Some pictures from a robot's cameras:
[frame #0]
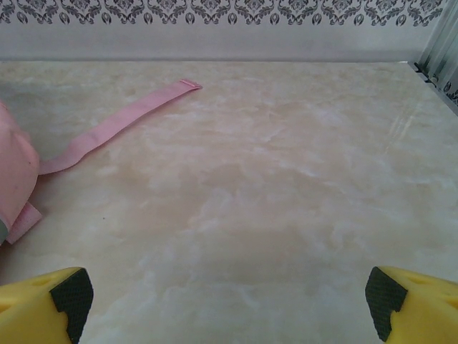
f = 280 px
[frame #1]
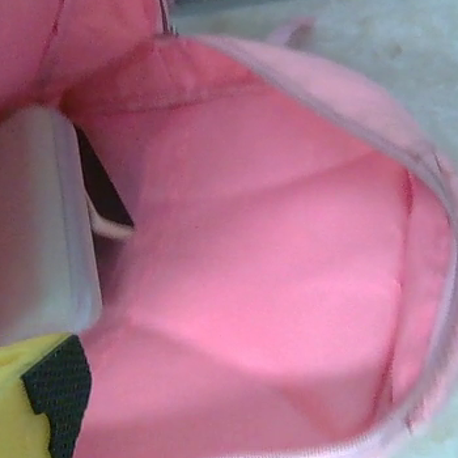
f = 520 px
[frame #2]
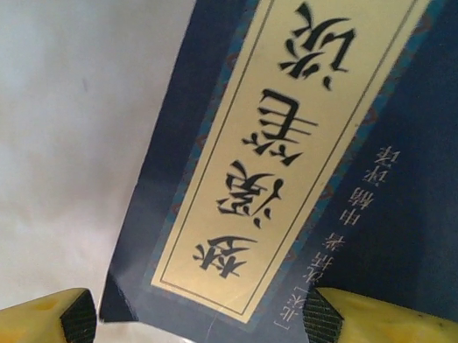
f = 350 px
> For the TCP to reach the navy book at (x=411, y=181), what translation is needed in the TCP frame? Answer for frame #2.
right: 4.7 cm; up: 3.8 cm; back: 0.0 cm
